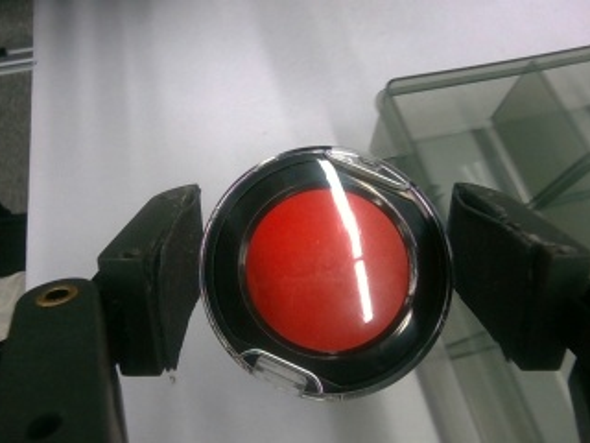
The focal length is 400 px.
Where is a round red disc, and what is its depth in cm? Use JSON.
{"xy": [327, 272], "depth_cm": 8.6}
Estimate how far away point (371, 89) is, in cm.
20.5
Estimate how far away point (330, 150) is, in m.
0.094
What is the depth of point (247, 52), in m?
0.214
